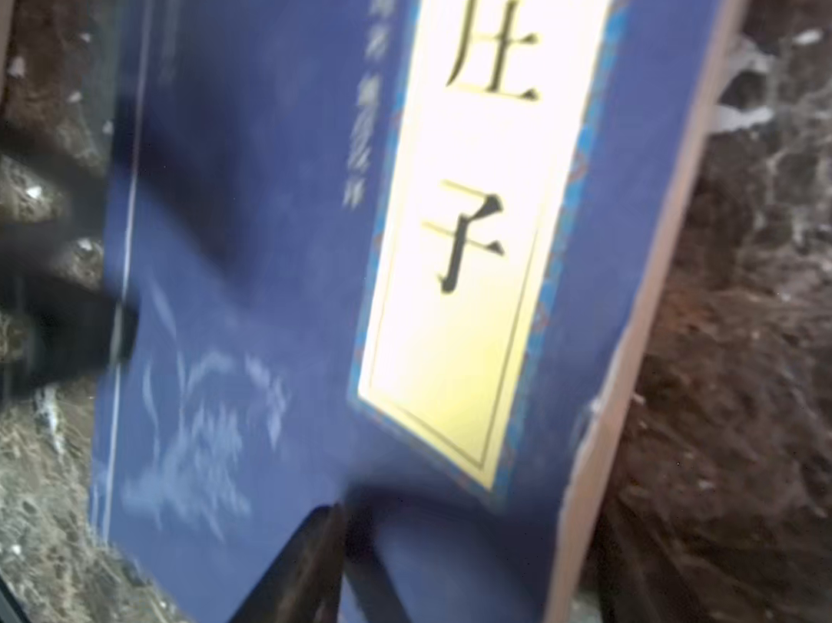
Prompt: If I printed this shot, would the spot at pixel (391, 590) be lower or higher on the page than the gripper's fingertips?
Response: lower

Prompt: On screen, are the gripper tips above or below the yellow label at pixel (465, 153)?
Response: below

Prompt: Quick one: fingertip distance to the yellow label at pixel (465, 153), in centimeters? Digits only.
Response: 6.5

